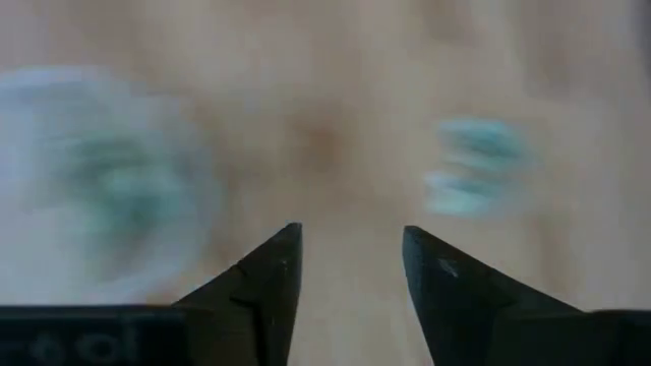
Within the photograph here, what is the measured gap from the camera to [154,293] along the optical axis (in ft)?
0.638

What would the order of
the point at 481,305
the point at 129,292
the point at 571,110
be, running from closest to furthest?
the point at 481,305, the point at 129,292, the point at 571,110

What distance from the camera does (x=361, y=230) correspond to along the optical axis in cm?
20.7

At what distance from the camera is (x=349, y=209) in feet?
0.674

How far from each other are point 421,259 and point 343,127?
0.126 m

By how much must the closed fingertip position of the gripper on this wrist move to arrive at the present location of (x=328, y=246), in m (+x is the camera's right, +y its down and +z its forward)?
(-0.010, 0.019, 0.096)

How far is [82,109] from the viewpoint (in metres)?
0.184

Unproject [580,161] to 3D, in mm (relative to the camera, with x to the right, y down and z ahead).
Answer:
(171, -17, 221)

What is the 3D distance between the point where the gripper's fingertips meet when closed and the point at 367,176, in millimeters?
100

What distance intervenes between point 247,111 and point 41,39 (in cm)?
11.7

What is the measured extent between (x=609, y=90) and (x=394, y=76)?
0.151 metres

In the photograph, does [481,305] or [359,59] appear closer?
[481,305]

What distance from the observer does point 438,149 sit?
210 millimetres

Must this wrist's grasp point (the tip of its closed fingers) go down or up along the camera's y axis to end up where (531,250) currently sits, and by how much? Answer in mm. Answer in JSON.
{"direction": "down", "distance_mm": 25}

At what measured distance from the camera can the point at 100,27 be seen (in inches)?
7.18

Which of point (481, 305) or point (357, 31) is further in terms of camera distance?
point (357, 31)

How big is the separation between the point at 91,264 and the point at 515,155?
0.270 meters

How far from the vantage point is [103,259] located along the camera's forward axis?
0.623 feet

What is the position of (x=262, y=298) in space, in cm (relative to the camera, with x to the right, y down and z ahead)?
(-1.2, 2.1, 6.3)

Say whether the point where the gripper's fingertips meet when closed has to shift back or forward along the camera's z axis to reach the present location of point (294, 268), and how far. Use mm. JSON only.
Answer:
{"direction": "back", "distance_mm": 20}

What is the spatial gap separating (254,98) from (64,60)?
10.6 cm

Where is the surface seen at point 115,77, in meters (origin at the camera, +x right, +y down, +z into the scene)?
(-0.121, -0.061, 0.185)

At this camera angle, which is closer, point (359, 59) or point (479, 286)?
point (479, 286)

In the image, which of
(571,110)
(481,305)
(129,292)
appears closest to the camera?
(481,305)

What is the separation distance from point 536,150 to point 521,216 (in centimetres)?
4.4

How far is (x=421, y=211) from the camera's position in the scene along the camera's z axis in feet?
0.692

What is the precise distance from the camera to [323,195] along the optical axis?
20.3 centimetres
